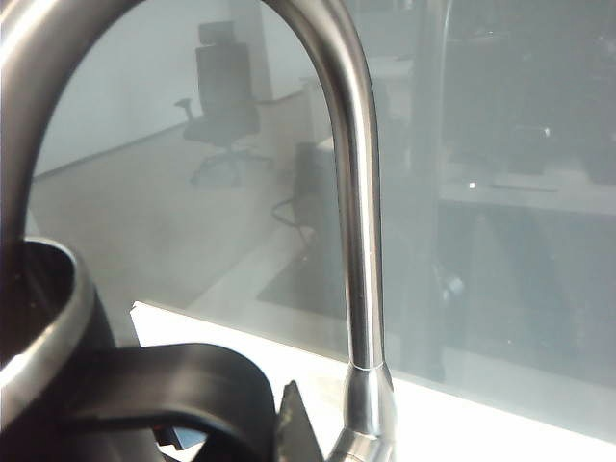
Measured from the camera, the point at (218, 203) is 15.4 in away.
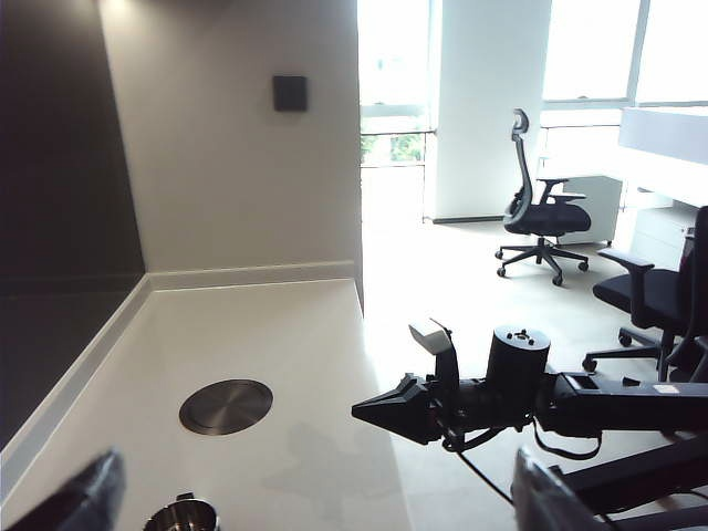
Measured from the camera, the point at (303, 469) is 30.8 in away.
